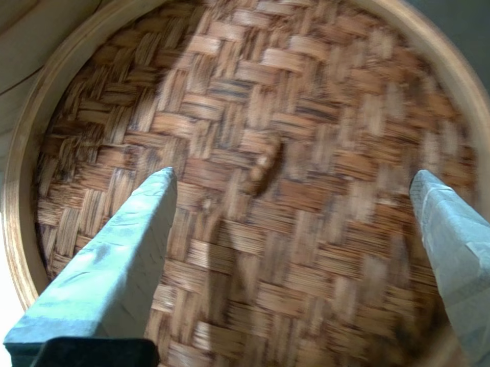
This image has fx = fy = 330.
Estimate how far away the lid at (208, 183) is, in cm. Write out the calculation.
Physical span ≈ 24.1 cm
Opposite edges: (34, 183), (476, 183)
Span in pixels = 476 - 34 = 442 px
Distance from the camera = focal length * physical span / span in pixels = 330 * 24.1 / 442 = 18.0 cm
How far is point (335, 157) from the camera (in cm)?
17.2
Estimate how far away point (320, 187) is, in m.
0.168
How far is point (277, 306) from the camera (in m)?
0.158
